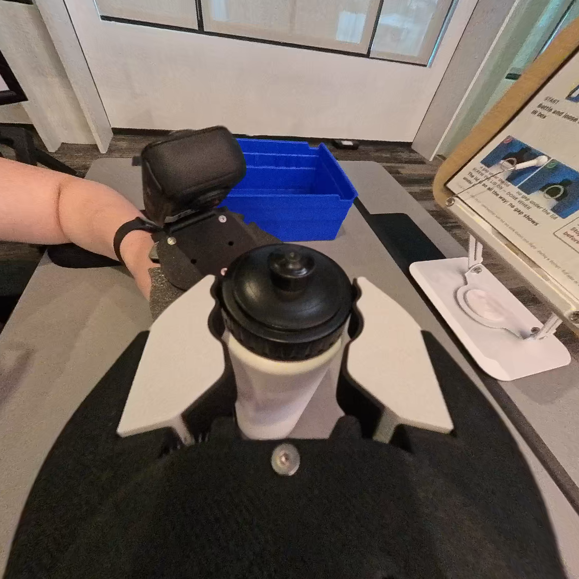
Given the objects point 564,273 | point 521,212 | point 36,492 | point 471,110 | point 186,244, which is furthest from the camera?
point 471,110

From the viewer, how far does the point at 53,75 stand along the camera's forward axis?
179.9 cm

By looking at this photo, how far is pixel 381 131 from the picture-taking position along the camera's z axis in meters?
2.893

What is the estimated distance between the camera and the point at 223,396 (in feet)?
0.237

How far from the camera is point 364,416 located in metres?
0.069

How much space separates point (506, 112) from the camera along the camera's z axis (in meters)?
0.308

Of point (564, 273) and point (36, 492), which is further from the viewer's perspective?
point (564, 273)

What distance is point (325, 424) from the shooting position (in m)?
0.268

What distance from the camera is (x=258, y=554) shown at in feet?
0.127

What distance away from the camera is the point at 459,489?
49 mm

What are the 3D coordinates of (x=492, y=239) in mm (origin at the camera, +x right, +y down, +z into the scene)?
(239, -59, 285)

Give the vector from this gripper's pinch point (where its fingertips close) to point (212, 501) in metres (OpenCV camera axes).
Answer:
(-0.012, 0.045, -0.101)

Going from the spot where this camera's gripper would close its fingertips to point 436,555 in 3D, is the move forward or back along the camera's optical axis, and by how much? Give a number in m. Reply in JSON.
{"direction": "back", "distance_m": 0.107}

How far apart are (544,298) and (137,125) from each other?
3089 mm

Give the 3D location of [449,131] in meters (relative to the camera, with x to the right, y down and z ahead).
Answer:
(1.877, -1.859, 2.849)

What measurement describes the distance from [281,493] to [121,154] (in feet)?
9.091

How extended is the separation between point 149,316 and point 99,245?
10.7 cm

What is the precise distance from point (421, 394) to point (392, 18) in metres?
3.423

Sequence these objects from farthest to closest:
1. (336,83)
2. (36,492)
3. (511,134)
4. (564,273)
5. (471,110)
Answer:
(471,110)
(336,83)
(511,134)
(564,273)
(36,492)

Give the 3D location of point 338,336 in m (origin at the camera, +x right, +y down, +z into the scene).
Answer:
(0.024, 0.023, 0.121)

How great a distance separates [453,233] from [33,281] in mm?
2322

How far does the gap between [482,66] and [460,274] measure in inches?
122.07

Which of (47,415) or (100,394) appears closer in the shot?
(100,394)

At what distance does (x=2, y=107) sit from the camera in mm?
1961

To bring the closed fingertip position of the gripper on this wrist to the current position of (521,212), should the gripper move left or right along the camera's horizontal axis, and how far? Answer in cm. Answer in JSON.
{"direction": "right", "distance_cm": 26.9}

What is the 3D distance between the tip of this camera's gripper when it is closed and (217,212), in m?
0.087

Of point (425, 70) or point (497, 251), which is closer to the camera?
point (497, 251)
